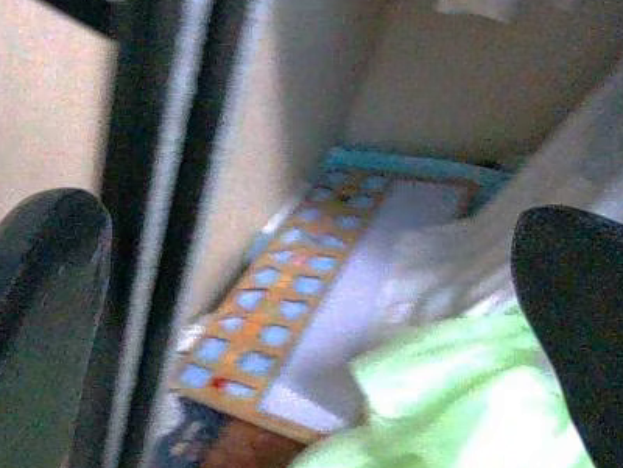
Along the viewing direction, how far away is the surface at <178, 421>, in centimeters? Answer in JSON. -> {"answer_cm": 64.1}
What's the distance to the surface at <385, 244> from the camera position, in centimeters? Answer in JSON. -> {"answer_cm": 74.3}
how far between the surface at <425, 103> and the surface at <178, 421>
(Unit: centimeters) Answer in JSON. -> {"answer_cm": 47.9}
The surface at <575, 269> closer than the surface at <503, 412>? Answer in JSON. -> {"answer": true}
